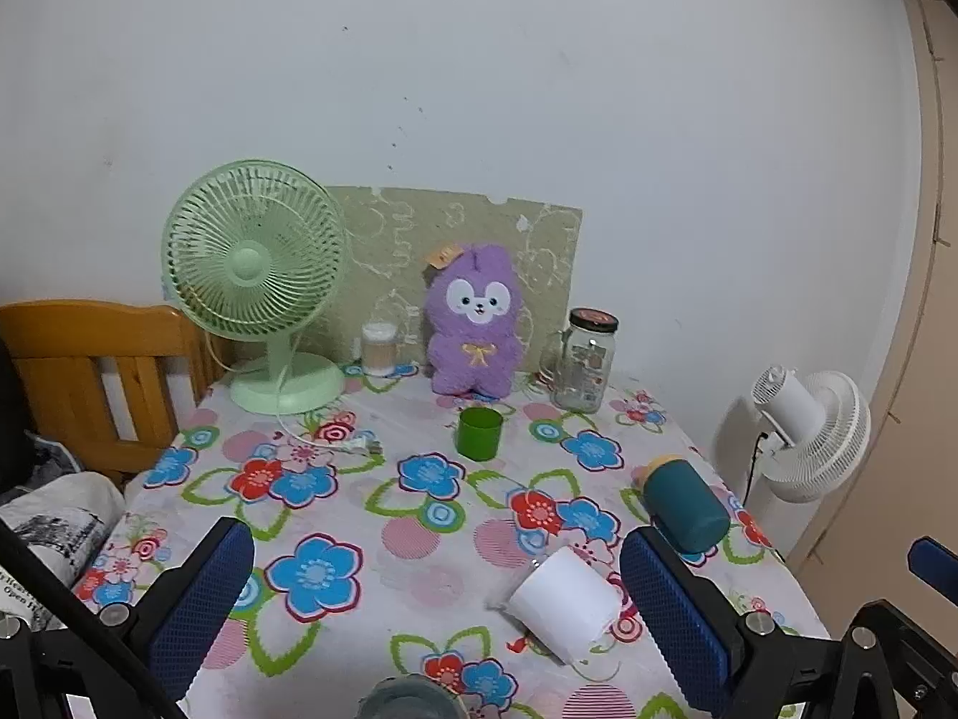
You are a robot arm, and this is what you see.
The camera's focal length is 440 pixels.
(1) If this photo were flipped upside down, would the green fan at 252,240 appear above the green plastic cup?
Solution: no
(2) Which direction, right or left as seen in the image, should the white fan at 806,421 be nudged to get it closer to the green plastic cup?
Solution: left
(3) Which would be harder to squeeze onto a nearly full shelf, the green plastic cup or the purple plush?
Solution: the purple plush
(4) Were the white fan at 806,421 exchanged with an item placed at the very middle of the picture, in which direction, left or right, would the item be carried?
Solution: right
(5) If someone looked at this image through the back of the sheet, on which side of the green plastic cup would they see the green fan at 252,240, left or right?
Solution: right
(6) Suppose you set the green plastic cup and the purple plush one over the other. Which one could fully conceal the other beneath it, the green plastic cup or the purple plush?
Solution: the purple plush
